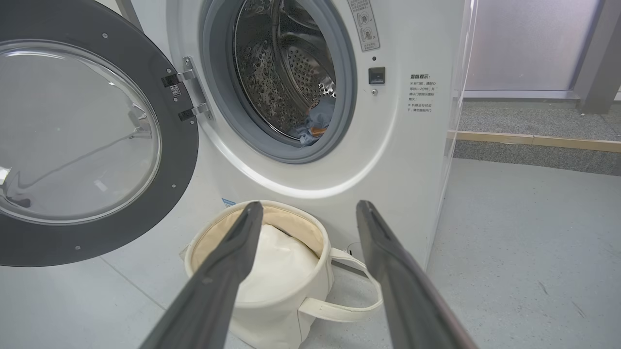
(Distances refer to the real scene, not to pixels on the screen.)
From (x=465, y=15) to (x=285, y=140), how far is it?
1.237 ft

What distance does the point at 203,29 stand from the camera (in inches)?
16.24

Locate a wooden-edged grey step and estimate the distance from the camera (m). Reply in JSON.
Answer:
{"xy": [533, 141], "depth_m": 0.713}

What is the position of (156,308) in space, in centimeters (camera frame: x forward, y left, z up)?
(58.1, 37.6, -33.9)

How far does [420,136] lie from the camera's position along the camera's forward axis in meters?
0.306

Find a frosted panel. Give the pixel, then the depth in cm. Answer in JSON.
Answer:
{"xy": [524, 44], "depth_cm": 81.4}

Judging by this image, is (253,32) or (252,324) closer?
(252,324)

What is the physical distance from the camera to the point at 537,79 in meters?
0.850

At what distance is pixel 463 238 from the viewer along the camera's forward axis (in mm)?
597

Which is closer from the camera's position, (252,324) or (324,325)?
(252,324)

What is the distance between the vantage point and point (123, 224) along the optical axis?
17.41 inches

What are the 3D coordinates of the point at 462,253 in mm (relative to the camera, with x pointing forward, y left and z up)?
(567, -370, -196)

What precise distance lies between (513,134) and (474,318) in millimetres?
594

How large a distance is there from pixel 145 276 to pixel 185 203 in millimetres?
310

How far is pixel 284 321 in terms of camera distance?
37.3cm

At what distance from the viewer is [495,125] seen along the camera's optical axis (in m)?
0.789

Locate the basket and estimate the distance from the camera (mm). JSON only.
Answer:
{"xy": [262, 325], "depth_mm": 382}

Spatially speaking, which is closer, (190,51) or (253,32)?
(190,51)

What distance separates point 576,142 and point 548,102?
243 mm

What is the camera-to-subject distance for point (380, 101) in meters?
0.322
